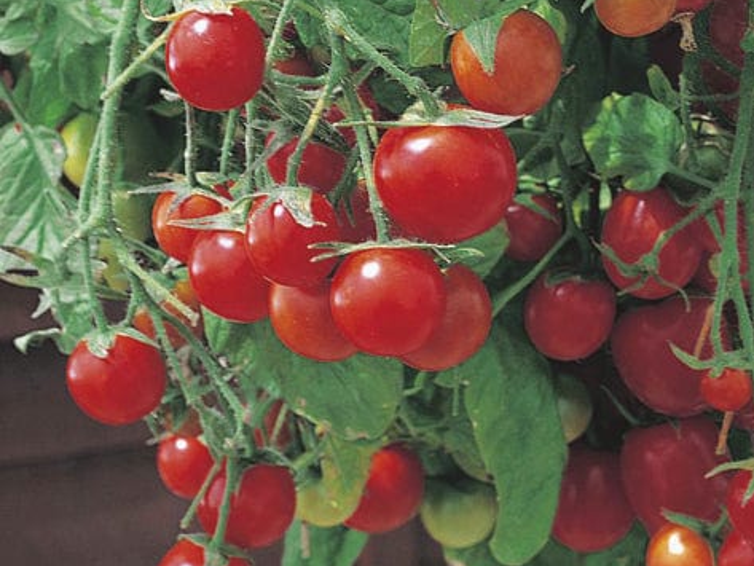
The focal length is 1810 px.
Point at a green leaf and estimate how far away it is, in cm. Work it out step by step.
Location: (515, 439)
Endpoints: (499, 324), (531, 557)
Apparent size = √((531 - 499)² + (557 - 324)²) = 235 px
Real size ≈ 6.3 cm
Distance from the camera = focal length · real size / apparent size = 1810 · 6.3 / 235 = 48.5 cm
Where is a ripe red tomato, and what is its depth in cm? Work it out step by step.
Location: (445, 179)
Endpoints: (375, 177), (517, 182)
Apparent size = √((517 - 375)² + (182 - 177)²) = 142 px
Real size ≈ 2.9 cm
Distance from the camera = focal length · real size / apparent size = 1810 · 2.9 / 142 = 37.0 cm
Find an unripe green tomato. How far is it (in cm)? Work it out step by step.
Location: (459, 512)
Endpoints: (420, 510), (496, 514)
Apparent size = √((496 - 420)² + (514 - 510)²) = 76 px
Real size ≈ 2.3 cm
Distance from the camera = focal length · real size / apparent size = 1810 · 2.3 / 76 = 54.8 cm
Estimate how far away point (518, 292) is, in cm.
49.9
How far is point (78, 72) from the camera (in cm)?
51.4
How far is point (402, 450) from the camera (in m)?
0.540
